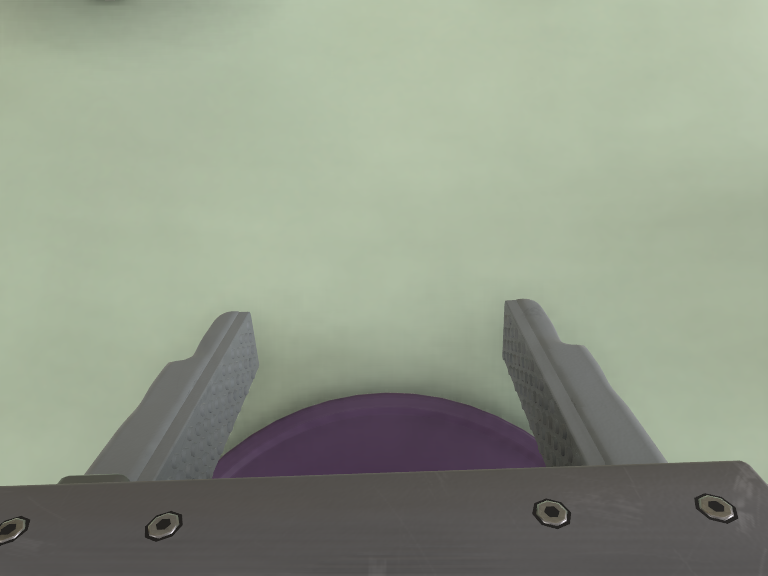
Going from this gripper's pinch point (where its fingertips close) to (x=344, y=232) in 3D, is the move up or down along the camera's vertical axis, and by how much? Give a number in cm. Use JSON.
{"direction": "up", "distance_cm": 3.6}

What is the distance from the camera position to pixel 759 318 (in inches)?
7.32

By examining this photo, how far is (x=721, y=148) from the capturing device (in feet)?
0.679

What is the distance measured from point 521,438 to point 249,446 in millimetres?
89

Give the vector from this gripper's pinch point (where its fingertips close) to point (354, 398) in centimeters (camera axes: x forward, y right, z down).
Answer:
(1.1, -0.8, 2.3)

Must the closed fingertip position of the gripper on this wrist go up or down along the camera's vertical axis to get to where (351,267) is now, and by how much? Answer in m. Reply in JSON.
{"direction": "up", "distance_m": 0.022}

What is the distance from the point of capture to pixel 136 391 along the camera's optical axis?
18.7 cm

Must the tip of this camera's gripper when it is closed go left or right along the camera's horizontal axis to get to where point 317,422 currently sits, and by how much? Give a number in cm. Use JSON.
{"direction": "left", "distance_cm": 2.0}

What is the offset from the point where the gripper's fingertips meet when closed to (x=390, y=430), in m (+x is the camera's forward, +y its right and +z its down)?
(0.009, 0.004, 0.033)

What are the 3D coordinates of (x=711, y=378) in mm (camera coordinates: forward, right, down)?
(180, 114, 31)

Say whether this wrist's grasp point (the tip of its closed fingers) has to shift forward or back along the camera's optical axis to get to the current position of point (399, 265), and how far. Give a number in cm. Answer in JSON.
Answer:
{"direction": "forward", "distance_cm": 3.4}

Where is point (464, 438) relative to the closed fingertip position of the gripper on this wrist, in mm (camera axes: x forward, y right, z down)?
(7, 28, 35)

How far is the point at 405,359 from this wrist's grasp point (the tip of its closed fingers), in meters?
0.028

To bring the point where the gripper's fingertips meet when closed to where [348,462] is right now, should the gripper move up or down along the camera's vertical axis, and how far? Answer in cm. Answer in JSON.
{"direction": "down", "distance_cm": 4.3}

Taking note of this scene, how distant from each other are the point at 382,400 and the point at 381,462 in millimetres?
20

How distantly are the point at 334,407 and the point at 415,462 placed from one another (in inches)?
1.26

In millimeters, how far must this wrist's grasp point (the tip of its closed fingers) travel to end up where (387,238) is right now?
51

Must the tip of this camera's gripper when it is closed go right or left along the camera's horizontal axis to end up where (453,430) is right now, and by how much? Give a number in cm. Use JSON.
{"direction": "right", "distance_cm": 2.5}

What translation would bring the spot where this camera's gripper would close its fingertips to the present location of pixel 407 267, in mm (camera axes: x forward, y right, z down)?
(34, 11, -22)

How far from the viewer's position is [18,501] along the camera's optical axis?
7.3cm
